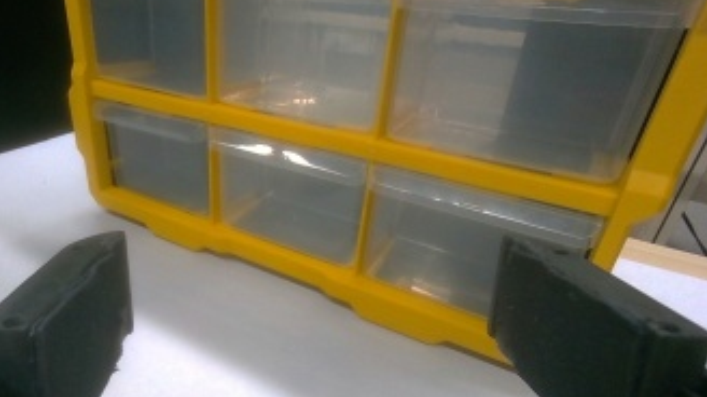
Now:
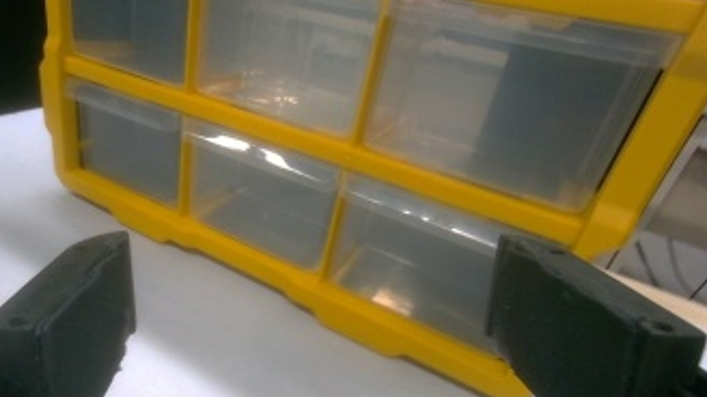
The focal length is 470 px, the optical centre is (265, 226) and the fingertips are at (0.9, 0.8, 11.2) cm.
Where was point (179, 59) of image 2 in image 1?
[200, 72]
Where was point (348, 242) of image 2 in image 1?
[380, 234]
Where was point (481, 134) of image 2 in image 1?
[506, 115]
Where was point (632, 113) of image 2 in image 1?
[659, 76]
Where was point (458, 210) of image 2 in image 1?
[488, 192]
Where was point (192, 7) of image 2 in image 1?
[209, 20]
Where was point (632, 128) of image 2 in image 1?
[660, 91]
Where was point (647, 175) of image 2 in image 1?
[681, 138]
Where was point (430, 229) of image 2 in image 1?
[461, 213]
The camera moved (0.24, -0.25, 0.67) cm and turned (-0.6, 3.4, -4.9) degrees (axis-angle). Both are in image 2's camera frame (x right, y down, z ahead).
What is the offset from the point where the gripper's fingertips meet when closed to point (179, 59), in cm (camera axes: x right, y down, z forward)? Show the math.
Match in image 1: (200, 72)
Lens distortion: small
Corrected for the turn = (200, 72) rotated by (0.6, -3.4, 4.9) degrees = (185, 59)
Disparity in x = 185 - 179 = 6 px, too small to triangulate
Depth ~ 31.4 cm
Right of the camera = (x - centre x) * depth / focal length = (179 - 265) * 31.4 / 470 = -5.7 cm
Down from the camera = (y - centre y) * depth / focal length = (59 - 226) * 31.4 / 470 = -11.2 cm
From the fingertips = (right, down, depth) - fingertips = (-5.7, -11.2, 31.4) - (0.9, 0.8, 11.2) = (-6.6, -12.0, 20.2) cm
Between the fingers? no
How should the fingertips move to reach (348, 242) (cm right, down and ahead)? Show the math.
Match in image 1: (380, 234)
Lens distortion: small
Corrected for the turn = (380, 234) rotated by (0.6, -3.4, 4.9) degrees = (350, 237)
Disparity in y = 237 - 242 = -5 px, too small to triangulate
Depth ~ 29.2 cm
Right of the camera = (x - centre x) * depth / focal length = (348 - 265) * 29.2 / 470 = 5.2 cm
Down from the camera = (y - centre y) * depth / focal length = (242 - 226) * 29.2 / 470 = 1.0 cm
From the fingertips = (right, down, depth) - fingertips = (5.2, 1.0, 29.2) - (0.9, 0.8, 11.2) = (4.3, 0.2, 18.0) cm
Between the fingers? no
